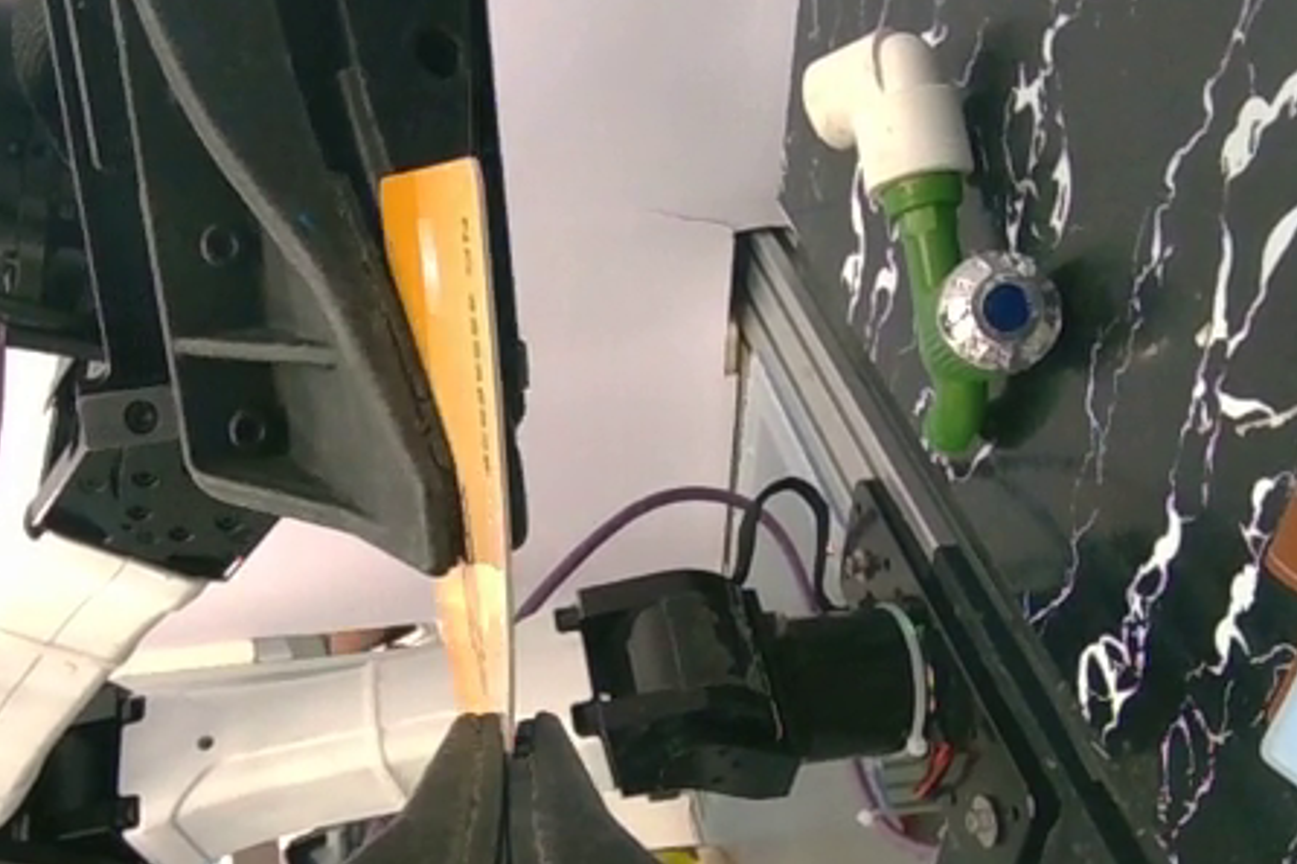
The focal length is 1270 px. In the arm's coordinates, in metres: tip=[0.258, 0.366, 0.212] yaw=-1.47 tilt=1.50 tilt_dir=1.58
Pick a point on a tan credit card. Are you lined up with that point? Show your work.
Tan credit card: at (458, 330)
Spot straight below the gripper: right of the image
Error right in the image ≈ -0.027 m
Error up in the image ≈ 0.038 m
Image right, in the arm's axes = (cos(yaw), sin(yaw)) = (cos(-1.47), sin(-1.47)) = (0.101, -0.995)
Image up, in the arm's axes = (-sin(yaw), cos(yaw)) = (0.995, 0.101)
Move = error right × image right + error up × image up = -0.027 × (0.101, -0.995) + 0.038 × (0.995, 0.101) = (0.035, 0.031) m
Goal = tip + move = (0.258, 0.366) + (0.035, 0.031) = (0.293, 0.397) m
Length of the move = √(0.035² + 0.031²) = 0.047 m
Lined up (within 0.02 m)? 0.047 ≥ 0.02, so no
